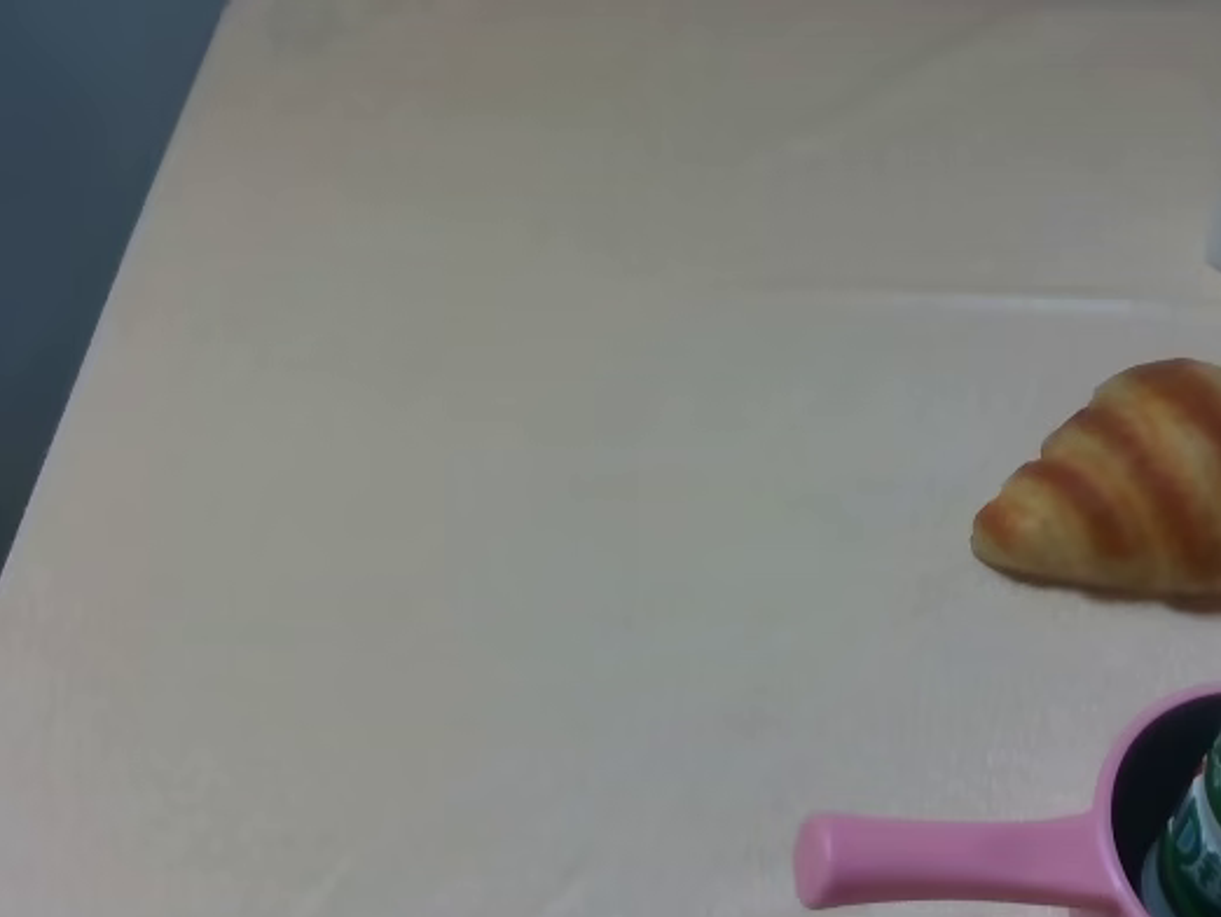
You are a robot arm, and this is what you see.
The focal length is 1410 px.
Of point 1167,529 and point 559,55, point 559,55 is lower.
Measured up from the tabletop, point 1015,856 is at fifty-five millimetres.
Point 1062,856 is fifty-two millimetres above the tabletop.
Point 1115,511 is thirty-two millimetres above the tabletop.
